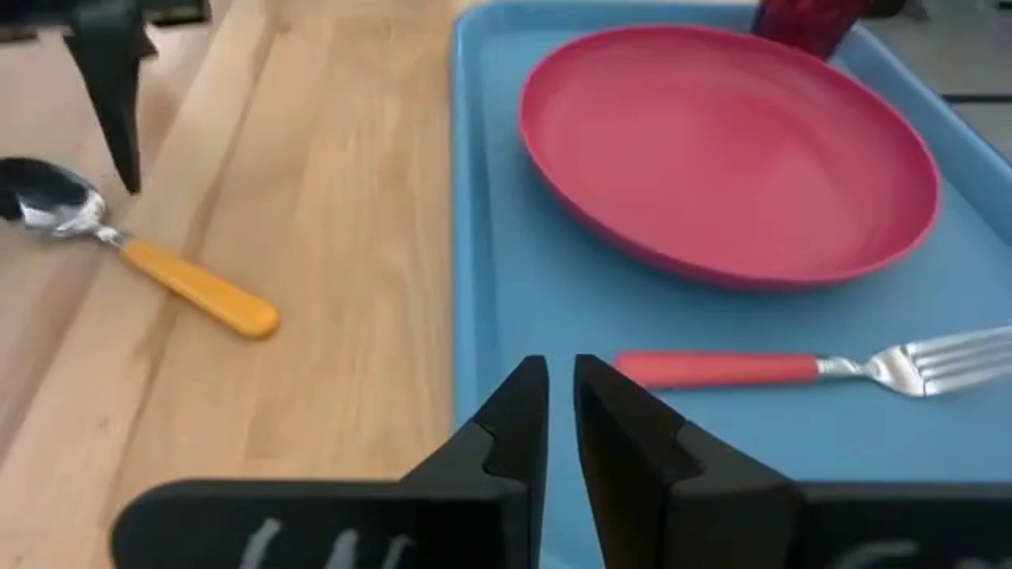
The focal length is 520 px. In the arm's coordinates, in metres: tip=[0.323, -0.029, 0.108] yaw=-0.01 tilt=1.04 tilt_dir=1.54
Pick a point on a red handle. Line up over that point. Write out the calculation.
Red handle: at (661, 370)
Going straight down, the gripper lands at: (524, 524)
Offset right in the image ≈ 0.064 m
Offset up in the image ≈ 0.066 m
Image right, in the arm's axes = (cos(yaw), sin(yaw)) = (cos(-0.01), sin(-0.01)) = (1.000, -0.010)
Image up, in the arm's axes = (-sin(yaw), cos(yaw)) = (0.010, 1.000)
Move = offset right × image right + offset up × image up = 0.064 × (1.000, -0.010) + 0.066 × (0.010, 1.000) = (0.065, 0.065) m
New position = tip + move = (0.323, -0.029) + (0.065, 0.065) = (0.388, 0.036) m
Distance to move = √(0.065² + 0.065²) = 0.092 m
Already lined up (within 0.02 m)? 0.092 ≥ 0.02, so no
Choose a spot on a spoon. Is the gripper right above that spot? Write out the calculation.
Spoon: at (51, 199)
Going straight down, the gripper lands at: (524, 524)
Offset right in the image ≈ -0.250 m
Offset up in the image ≈ 0.153 m
Image right, in the arm's axes = (cos(yaw), sin(yaw)) = (cos(-0.01), sin(-0.01)) = (1.000, -0.010)
Image up, in the arm's axes = (-sin(yaw), cos(yaw)) = (0.010, 1.000)
Move = offset right × image right + offset up × image up = -0.250 × (1.000, -0.010) + 0.153 × (0.010, 1.000) = (-0.248, 0.155) m
New position = tip + move = (0.323, -0.029) + (-0.248, 0.155) = (0.075, 0.126) m
Distance to move = √((-0.248)² + 0.155²) = 0.292 m
Lined up (within 0.02 m)? 0.292 ≥ 0.02, so no
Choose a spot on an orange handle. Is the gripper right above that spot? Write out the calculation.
Orange handle: at (244, 310)
Going straight down, the gripper lands at: (524, 524)
Offset right in the image ≈ -0.132 m
Offset up in the image ≈ 0.091 m
Image right, in the arm's axes = (cos(yaw), sin(yaw)) = (cos(-0.01), sin(-0.01)) = (1.000, -0.010)
Image up, in the arm's axes = (-sin(yaw), cos(yaw)) = (0.010, 1.000)
Move = offset right × image right + offset up × image up = -0.132 × (1.000, -0.010) + 0.091 × (0.010, 1.000) = (-0.131, 0.092) m
New position = tip + move = (0.323, -0.029) + (-0.131, 0.092) = (0.192, 0.063) m
Distance to move = √((-0.131)² + 0.092²) = 0.160 m
Lined up (within 0.02 m)? 0.160 ≥ 0.02, so no
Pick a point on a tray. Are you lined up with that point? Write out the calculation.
Tray: at (557, 299)
Going straight down, the gripper lands at: (524, 524)
Offset right in the image ≈ 0.019 m
Offset up in the image ≈ 0.109 m
Image right, in the arm's axes = (cos(yaw), sin(yaw)) = (cos(-0.01), sin(-0.01)) = (1.000, -0.010)
Image up, in the arm's axes = (-sin(yaw), cos(yaw)) = (0.010, 1.000)
Move = offset right × image right + offset up × image up = 0.019 × (1.000, -0.010) + 0.109 × (0.010, 1.000) = (0.020, 0.109) m
New position = tip + move = (0.323, -0.029) + (0.020, 0.109) = (0.343, 0.080) m
Distance to move = √(0.020² + 0.109²) = 0.111 m
Lined up (within 0.02 m)? 0.111 ≥ 0.02, so no
